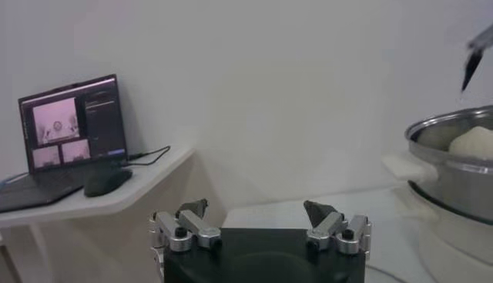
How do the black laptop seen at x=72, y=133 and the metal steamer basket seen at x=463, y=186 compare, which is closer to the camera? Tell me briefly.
The metal steamer basket, by the look of it.
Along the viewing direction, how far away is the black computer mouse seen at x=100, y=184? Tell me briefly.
Its depth is about 0.479 metres.
